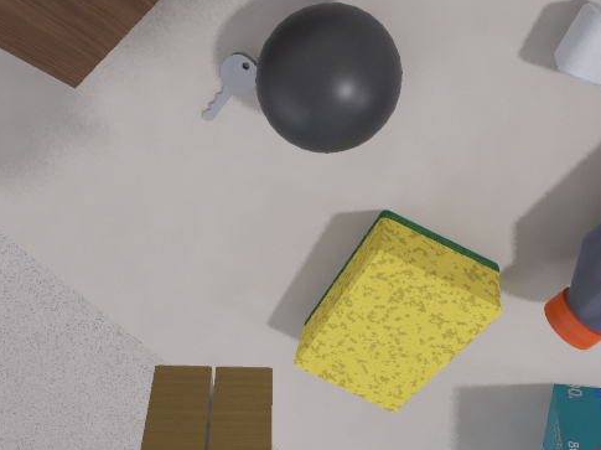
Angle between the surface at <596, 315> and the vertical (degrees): 51
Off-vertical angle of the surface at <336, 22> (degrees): 21
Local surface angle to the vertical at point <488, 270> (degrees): 2
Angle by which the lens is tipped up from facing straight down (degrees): 39
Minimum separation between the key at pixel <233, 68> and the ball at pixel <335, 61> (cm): 1.9
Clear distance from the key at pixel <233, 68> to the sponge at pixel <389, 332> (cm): 9.9
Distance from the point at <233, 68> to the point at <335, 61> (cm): 8.6
